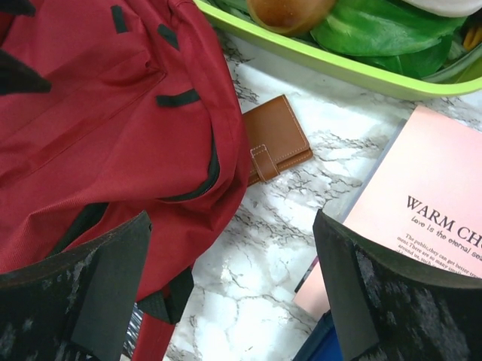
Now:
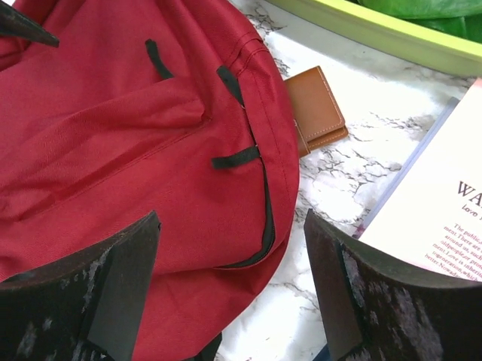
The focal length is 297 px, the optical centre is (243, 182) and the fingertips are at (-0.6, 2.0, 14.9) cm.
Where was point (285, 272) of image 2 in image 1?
[263, 285]
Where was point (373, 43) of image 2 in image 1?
[330, 73]
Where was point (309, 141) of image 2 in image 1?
[278, 163]
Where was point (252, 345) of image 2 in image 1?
[236, 354]
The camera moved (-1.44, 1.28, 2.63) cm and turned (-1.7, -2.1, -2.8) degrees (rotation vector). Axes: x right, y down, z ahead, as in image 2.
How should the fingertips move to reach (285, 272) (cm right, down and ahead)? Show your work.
Same point in image 1: (263, 285)
Lens distortion: small
With the camera's turn undone = (263, 285) rotated by (1.7, 2.1, 2.8) degrees = (269, 277)
Disparity in x = 269 - 285 = -16 px
Pixels from centre = 269 - 243 = 26 px
Depth = (focal length * move right - pixels from centre * move ahead) / disparity = (297 * (-1.44) - 26 * 2.63) / (-16) = (-427.68 - 68.38) / (-16) = -496.06 / (-16) = 31.0 cm
Right of the camera = (x - centre x) * depth / focal length = (285 - 243) * 31.0 / 297 = 4.4 cm
Down from the camera = (y - centre y) * depth / focal length = (272 - 182) * 31.0 / 297 = 9.4 cm
Offset = (right, down, depth) - fingertips = (4.4, 9.4, 31.0) - (-0.6, 2.0, 14.9) = (5.0, 7.4, 16.1) cm
Between the fingers? no
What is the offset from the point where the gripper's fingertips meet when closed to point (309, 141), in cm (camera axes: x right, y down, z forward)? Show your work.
Same point in image 1: (278, 163)
Lens distortion: small
With the camera's turn undone = (278, 163) rotated by (1.7, 2.1, 2.8) degrees = (290, 156)
Disparity in x = 290 - 309 = -19 px
Pixels from centre = 290 - 243 = 47 px
Depth = (focal length * move right - pixels from centre * move ahead) / disparity = (297 * (-1.44) - 47 * 2.63) / (-19) = (-427.68 - 123.61) / (-19) = -551.29 / (-19) = 29.0 cm
Right of the camera = (x - centre x) * depth / focal length = (309 - 243) * 29.0 / 297 = 6.4 cm
Down from the camera = (y - centre y) * depth / focal length = (141 - 182) * 29.0 / 297 = -4.0 cm
Offset = (right, down, depth) - fingertips = (6.4, -4.0, 29.0) - (-0.6, 2.0, 14.9) = (7.0, -6.0, 14.1) cm
Between the fingers? no
